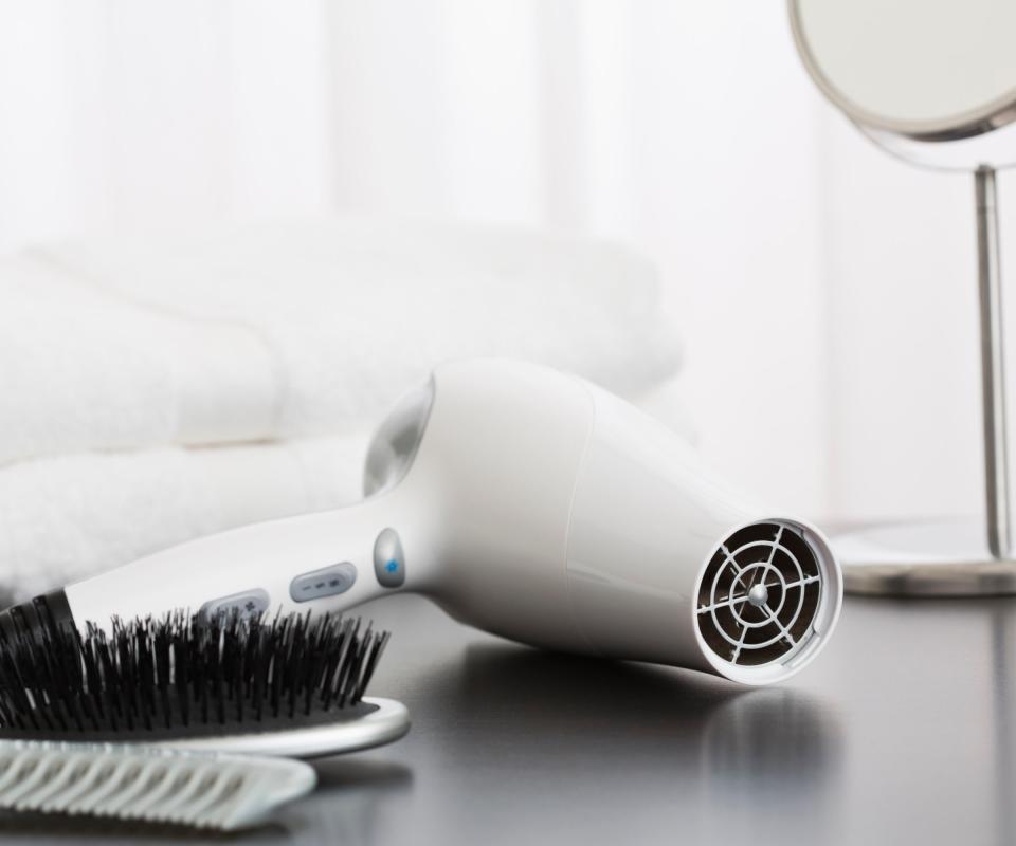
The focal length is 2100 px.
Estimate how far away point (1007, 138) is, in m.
0.770
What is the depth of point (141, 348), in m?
0.762
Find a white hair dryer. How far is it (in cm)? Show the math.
Location: (521, 537)
Endpoints: (6, 613), (826, 544)
Size in pixels = √((826 - 6)² + (613 - 544)²) = 823 px
Physical size ≈ 24.1 cm
Distance = focal length · physical size / size in pixels = 2100 · 24.1 / 823 = 61.5 cm
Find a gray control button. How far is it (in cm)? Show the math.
Location: (237, 604)
Endpoints: (199, 611), (268, 599)
Size in pixels = √((268 - 199)² + (611 - 599)²) = 70 px
Physical size ≈ 2.1 cm
Distance = focal length · physical size / size in pixels = 2100 · 2.1 / 70 = 63.0 cm
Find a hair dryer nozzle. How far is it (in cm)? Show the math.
Location: (767, 600)
Endpoints: (729, 678), (803, 526)
Size in pixels = √((803 - 729)² + (678 - 526)²) = 169 px
Physical size ≈ 4.8 cm
Distance = focal length · physical size / size in pixels = 2100 · 4.8 / 169 = 59.6 cm
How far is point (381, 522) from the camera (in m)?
0.653
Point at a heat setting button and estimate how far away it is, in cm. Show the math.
Location: (323, 582)
Endpoints: (289, 593), (356, 571)
Size in pixels = √((356 - 289)² + (593 - 571)²) = 71 px
Physical size ≈ 2.1 cm
Distance = focal length · physical size / size in pixels = 2100 · 2.1 / 71 = 62.1 cm
